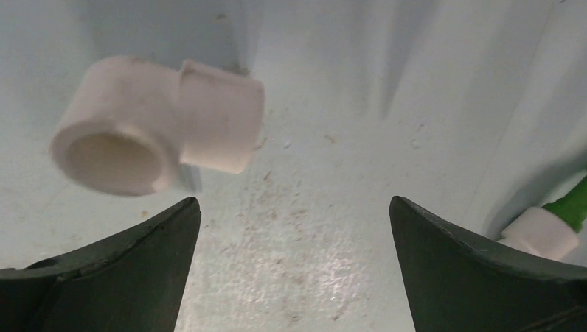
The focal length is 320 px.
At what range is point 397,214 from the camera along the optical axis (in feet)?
0.454

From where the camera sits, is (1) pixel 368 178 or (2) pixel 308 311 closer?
(1) pixel 368 178

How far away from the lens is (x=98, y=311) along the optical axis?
75 mm

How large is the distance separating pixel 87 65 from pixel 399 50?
0.133 meters

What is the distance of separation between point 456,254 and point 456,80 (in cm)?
11.6

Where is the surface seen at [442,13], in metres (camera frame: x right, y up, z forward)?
(0.071, 0.072, 0.148)

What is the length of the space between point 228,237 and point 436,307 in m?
0.112

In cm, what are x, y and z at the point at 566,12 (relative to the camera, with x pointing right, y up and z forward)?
(14.8, 8.3, 16.7)

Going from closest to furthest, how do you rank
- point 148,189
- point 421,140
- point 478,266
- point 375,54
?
1. point 478,266
2. point 148,189
3. point 375,54
4. point 421,140

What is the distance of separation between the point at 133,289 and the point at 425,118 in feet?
0.519

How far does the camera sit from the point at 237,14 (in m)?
0.125

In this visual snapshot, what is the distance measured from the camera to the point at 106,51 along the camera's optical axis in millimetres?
119

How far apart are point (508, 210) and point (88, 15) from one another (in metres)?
0.283

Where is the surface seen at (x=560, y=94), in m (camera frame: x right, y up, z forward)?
(0.169, 0.045, 0.195)

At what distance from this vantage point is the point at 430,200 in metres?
0.208

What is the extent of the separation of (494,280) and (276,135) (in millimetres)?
108

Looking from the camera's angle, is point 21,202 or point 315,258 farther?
point 315,258

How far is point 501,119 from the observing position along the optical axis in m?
0.191

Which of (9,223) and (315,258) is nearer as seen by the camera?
(9,223)

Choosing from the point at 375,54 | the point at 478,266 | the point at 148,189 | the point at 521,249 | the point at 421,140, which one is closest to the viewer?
the point at 478,266

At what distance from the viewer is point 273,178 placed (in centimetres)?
16.6

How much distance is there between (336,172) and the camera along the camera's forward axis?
0.575 feet

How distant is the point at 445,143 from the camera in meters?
0.188
